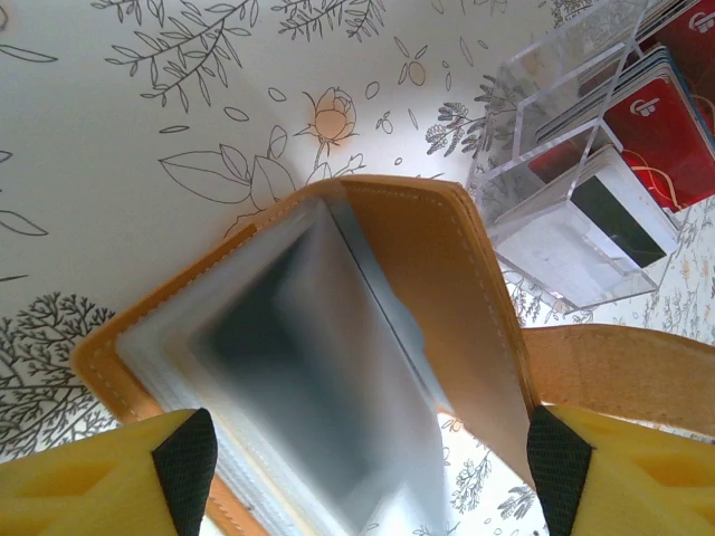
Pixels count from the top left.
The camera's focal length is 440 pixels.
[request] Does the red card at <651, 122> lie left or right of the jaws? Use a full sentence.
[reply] With respect to the fingers, the red card at <651, 122> is located on the right.
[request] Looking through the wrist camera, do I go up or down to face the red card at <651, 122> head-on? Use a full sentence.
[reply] In the camera picture, the vertical way to aim at the red card at <651, 122> is up.
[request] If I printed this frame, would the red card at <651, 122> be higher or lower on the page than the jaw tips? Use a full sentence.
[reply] In the frame, the red card at <651, 122> appears higher than the jaw tips.
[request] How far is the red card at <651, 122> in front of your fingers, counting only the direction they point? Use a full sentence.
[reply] In the gripper's forward direction, the gap from the tips to the red card at <651, 122> measures 0.108 m.
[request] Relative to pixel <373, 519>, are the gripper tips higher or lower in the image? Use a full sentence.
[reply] In the image, the gripper tips appear higher than pixel <373, 519>.
